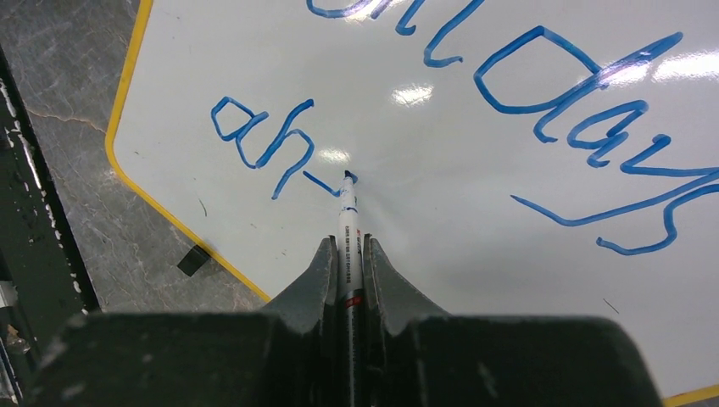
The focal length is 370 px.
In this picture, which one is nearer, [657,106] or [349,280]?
[349,280]

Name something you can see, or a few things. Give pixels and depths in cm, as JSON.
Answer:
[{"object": "white marker", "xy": [348, 222], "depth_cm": 14.7}, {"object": "lettering", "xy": [263, 140], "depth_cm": 20.1}]

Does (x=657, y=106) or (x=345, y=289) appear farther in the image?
(x=657, y=106)

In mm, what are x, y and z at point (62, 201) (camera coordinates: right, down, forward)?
(-220, -3, 271)

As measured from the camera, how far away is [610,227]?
0.554ft

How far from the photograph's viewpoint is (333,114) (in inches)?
7.18

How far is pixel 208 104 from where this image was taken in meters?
0.20

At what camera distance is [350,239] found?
130 millimetres

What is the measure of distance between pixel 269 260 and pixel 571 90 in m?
0.19

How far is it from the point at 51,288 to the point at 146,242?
74 millimetres

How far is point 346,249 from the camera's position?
0.12 meters

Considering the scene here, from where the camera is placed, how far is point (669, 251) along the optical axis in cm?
16.6

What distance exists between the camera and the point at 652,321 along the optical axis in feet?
0.60

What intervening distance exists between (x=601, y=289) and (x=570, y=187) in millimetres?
60

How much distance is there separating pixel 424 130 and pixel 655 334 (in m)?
0.16

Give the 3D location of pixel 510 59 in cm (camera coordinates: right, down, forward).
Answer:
(6.3, -5.9, 14.9)

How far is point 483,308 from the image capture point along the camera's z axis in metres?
0.21
